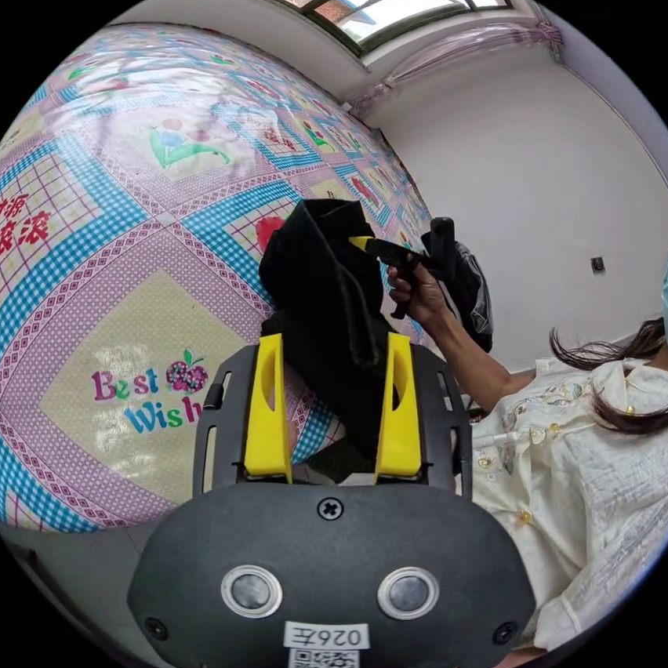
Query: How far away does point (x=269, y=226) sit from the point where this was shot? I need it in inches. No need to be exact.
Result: 13in.
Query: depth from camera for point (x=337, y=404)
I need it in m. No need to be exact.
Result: 0.27m.
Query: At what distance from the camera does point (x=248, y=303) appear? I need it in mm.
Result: 269mm.
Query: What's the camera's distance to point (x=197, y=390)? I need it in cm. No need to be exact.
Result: 20cm.
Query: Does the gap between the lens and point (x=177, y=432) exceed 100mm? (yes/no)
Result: Yes.
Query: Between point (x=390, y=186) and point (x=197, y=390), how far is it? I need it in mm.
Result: 1283mm.
